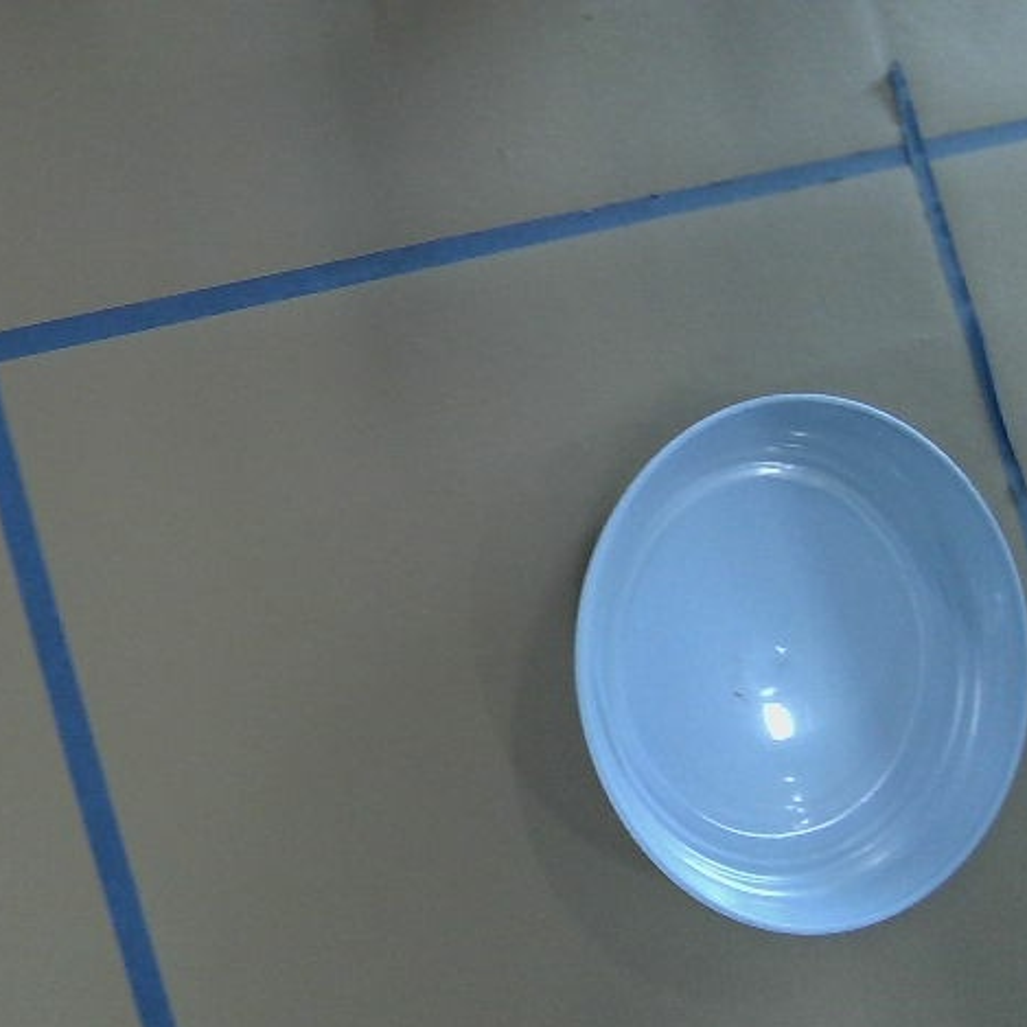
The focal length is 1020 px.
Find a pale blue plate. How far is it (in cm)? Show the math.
Pixel: (804, 640)
Edge pixels: (803, 395), (803, 931)
Span in the image = 931 - 395 = 536 px
Actual span: about 18.8 cm
Depth = focal length * actual span / span in the image = 1020 * 18.8 / 536 = 35.8 cm
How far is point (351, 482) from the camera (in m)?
0.343
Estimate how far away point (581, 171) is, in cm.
38.2
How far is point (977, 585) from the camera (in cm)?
38.1
